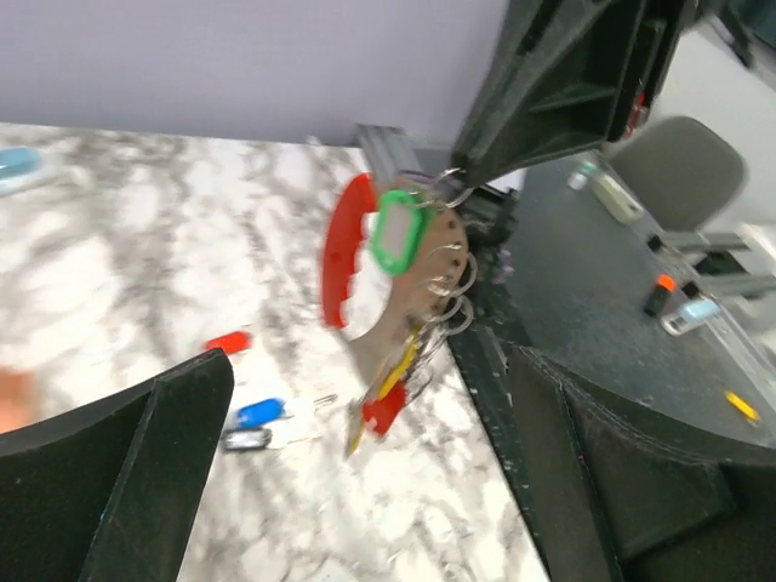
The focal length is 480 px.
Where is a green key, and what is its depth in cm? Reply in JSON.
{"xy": [403, 223], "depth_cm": 21.4}
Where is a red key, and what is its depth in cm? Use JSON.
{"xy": [233, 342], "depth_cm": 49.5}
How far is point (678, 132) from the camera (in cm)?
143.8
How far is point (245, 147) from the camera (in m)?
0.70
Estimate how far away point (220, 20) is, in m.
0.61
